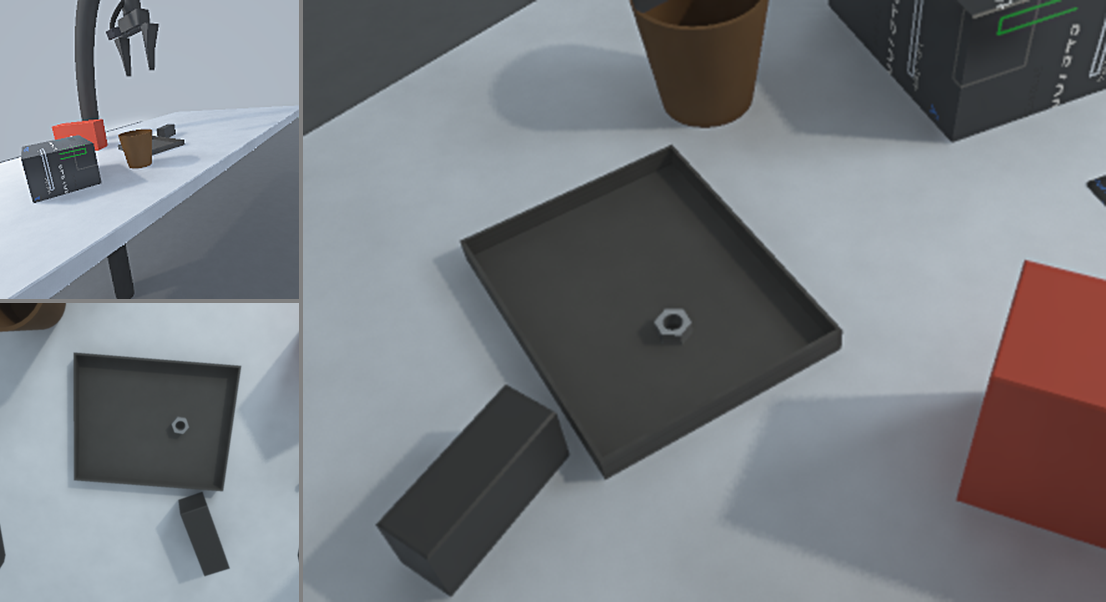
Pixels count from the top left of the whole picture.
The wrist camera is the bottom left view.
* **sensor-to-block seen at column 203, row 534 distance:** 304 millimetres.
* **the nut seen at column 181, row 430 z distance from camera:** 303 millimetres.
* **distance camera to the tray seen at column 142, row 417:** 309 millimetres.
